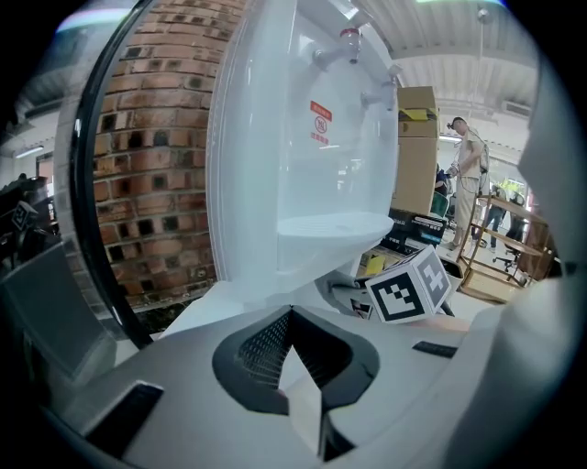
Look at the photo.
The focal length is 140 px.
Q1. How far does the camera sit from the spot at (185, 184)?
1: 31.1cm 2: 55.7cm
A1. 1

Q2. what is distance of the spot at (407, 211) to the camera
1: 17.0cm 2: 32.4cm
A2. 2

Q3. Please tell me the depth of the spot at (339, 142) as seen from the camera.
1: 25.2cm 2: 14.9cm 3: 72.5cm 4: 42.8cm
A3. 2

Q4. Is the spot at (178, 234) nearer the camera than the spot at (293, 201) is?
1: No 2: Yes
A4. 1

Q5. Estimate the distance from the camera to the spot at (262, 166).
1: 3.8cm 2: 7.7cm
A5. 2

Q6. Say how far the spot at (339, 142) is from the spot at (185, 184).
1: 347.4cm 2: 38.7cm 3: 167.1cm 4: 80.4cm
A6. 2

